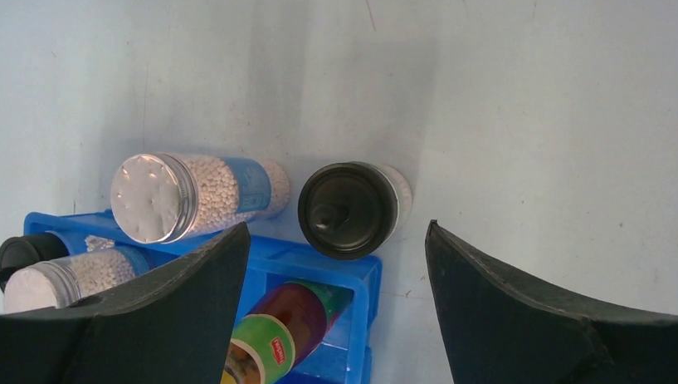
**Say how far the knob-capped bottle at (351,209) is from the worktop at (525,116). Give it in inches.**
Best guess: 6.8 in.

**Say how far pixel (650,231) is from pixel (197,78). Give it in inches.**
Best guess: 16.8 in.

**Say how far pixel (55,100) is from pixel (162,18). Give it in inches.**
Best guess: 7.3 in.

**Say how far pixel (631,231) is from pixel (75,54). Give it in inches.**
Best guess: 23.4 in.

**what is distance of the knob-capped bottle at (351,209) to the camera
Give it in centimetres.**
That's 21.9 cm.

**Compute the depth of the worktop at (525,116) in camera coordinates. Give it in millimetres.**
It's roughly 286 mm from the lens.

